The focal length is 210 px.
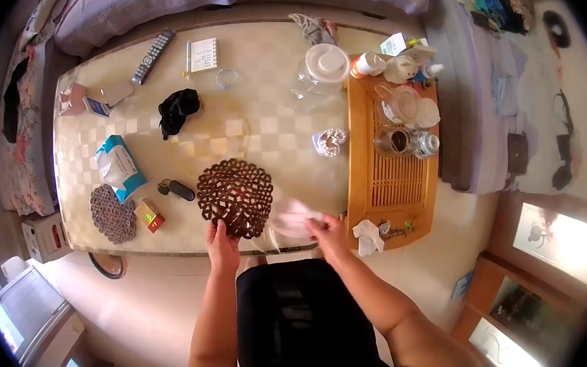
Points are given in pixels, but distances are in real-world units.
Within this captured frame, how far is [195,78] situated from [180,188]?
11.86 inches

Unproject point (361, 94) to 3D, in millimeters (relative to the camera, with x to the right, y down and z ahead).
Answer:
(175, -230, 500)

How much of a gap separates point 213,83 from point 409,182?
0.62 m

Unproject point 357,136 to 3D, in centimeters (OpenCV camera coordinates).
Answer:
(16.2, -12.0, 51.9)

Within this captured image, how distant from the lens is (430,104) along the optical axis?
1.445 ft

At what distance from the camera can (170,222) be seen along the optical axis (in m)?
0.54

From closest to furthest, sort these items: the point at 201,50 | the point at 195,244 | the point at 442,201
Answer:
the point at 201,50
the point at 195,244
the point at 442,201

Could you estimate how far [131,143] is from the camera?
1.587 ft

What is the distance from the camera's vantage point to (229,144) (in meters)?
0.53

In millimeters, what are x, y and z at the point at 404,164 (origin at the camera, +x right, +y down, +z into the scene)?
(321, -55, 560)

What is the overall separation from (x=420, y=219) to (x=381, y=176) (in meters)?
0.23

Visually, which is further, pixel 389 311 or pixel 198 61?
pixel 198 61

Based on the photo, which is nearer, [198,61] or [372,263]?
[198,61]

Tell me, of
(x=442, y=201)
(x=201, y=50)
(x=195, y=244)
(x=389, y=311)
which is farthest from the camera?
(x=442, y=201)

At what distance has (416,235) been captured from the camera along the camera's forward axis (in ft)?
2.02

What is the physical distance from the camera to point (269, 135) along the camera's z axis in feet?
1.81

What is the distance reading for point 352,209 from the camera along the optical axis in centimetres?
55.5

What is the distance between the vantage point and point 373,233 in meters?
0.55

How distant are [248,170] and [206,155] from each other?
0.12m

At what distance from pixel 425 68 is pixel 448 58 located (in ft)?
2.54

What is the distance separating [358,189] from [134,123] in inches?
25.97

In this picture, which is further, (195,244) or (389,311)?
(195,244)

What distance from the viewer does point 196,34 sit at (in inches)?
18.04
